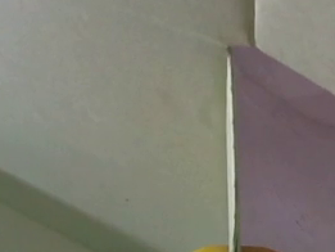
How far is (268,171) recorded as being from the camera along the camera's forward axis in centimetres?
32.4

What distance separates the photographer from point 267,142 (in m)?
0.340

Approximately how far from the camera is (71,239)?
0.211m

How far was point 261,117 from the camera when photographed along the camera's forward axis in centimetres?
35.6

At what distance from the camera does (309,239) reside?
0.937 ft

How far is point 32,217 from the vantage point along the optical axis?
212 mm
